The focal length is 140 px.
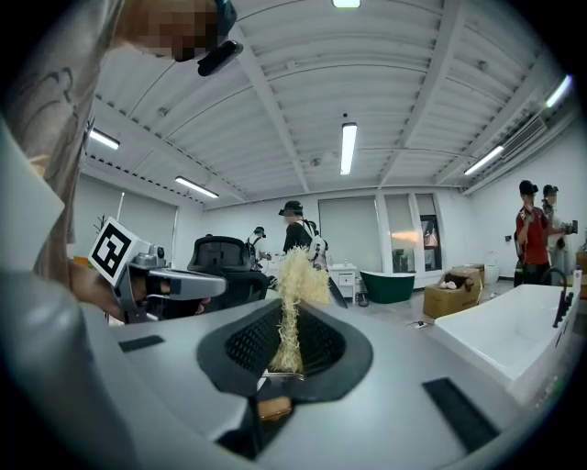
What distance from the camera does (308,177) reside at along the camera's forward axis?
10.341ft

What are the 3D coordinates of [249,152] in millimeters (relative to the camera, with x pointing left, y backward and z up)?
(774, -2213, 1392)

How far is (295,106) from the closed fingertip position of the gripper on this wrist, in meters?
2.06

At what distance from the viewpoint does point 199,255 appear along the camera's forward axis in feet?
2.16

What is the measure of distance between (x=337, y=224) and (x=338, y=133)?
2132mm

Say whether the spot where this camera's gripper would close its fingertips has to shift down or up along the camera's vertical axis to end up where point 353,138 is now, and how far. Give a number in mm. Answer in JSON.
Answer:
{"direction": "up", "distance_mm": 1264}

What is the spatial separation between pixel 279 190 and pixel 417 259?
13.406ft

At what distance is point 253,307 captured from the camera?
0.09m

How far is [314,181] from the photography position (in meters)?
3.33

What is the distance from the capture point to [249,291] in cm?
69.2

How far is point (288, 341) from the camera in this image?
9.5 centimetres

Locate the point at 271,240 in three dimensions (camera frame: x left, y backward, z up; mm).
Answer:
(576, -3658, -266)

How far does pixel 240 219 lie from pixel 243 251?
3.54 meters

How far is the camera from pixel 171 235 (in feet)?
11.21

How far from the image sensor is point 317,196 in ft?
11.89

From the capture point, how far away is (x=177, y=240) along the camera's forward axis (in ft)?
11.45

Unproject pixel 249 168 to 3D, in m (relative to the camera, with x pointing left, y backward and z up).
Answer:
(0.913, -2.688, 1.313)

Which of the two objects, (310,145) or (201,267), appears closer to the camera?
(201,267)

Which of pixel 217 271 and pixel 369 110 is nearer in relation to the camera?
pixel 217 271

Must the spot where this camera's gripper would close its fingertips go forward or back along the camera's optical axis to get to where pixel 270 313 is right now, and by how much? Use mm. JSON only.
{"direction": "back", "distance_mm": 20}

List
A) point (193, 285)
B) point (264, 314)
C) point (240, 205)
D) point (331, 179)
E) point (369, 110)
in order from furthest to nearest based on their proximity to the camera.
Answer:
point (240, 205) → point (331, 179) → point (369, 110) → point (193, 285) → point (264, 314)

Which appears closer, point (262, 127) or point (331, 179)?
point (262, 127)

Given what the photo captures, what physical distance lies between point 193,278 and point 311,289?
0.14 metres

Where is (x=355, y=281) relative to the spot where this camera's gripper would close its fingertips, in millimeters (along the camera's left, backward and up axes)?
(-1422, -2751, -1081)

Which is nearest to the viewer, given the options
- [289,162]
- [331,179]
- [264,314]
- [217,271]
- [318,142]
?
[264,314]

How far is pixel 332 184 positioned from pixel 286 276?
3.58m

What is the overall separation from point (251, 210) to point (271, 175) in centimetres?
137.0
